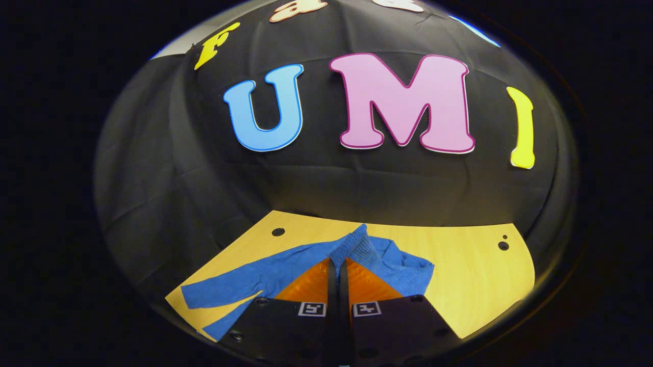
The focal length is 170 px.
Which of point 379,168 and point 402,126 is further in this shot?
point 379,168

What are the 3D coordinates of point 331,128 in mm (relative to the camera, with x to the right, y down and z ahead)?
(9, -189, 430)

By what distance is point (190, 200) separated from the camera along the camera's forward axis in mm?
576

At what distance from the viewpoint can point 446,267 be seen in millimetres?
313

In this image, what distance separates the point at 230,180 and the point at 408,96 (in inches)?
32.71

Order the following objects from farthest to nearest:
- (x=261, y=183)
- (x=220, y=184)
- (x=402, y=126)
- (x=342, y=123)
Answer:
(x=220, y=184)
(x=261, y=183)
(x=342, y=123)
(x=402, y=126)

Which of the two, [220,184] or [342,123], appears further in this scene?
[220,184]

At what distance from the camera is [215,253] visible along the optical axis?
0.635 metres

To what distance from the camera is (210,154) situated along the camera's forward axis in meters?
0.633

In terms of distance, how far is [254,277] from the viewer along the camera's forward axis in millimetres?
368

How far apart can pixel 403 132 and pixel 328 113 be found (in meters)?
0.208

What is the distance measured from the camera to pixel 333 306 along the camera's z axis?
69mm

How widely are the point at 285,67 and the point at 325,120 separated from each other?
9.50 inches

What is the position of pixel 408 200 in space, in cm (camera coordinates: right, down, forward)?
(25.3, 4.3, 47.3)

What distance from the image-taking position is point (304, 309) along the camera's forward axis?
6.2 centimetres

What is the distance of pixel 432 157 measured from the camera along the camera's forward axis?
0.368 metres

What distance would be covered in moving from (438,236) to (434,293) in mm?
251

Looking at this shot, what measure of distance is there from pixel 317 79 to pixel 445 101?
342 millimetres

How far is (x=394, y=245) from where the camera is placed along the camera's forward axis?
1.471ft

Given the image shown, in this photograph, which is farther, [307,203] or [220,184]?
[220,184]

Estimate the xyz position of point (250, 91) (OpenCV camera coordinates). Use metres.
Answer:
(-0.260, -0.366, 0.411)

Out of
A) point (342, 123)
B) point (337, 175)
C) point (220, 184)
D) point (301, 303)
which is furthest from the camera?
point (220, 184)

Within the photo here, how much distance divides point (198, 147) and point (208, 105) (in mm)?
242
